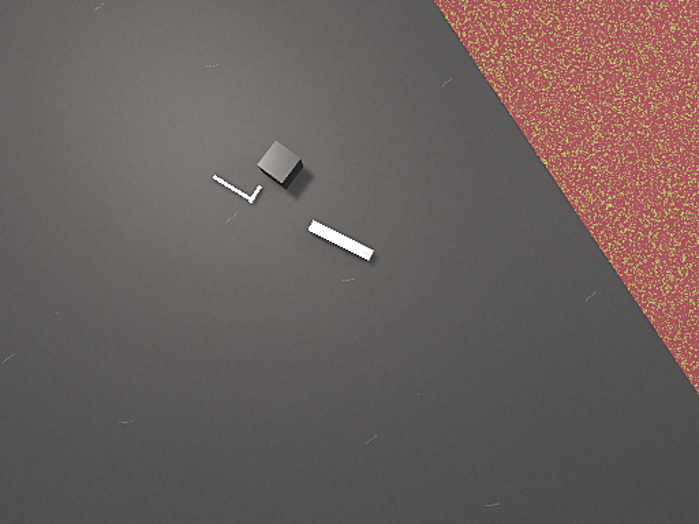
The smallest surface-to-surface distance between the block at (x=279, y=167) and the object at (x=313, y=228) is 4.0 cm.
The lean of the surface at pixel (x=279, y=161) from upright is 90 degrees.
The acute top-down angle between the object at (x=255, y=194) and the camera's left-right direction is 31 degrees.
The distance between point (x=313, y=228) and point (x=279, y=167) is 6.2 cm.
